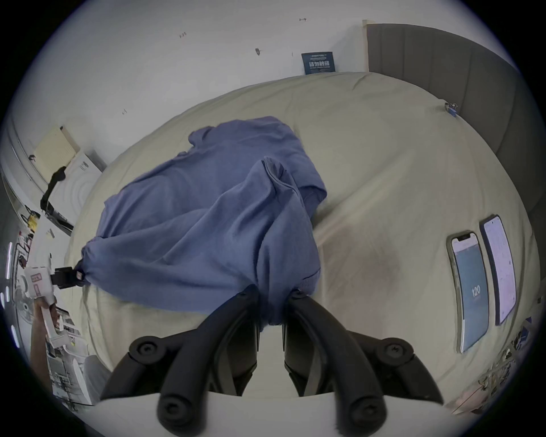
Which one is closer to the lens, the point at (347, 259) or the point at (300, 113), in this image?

The point at (347, 259) is closer to the camera.

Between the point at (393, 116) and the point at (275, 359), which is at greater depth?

It's the point at (393, 116).

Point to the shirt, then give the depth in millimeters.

(207, 222), 174mm

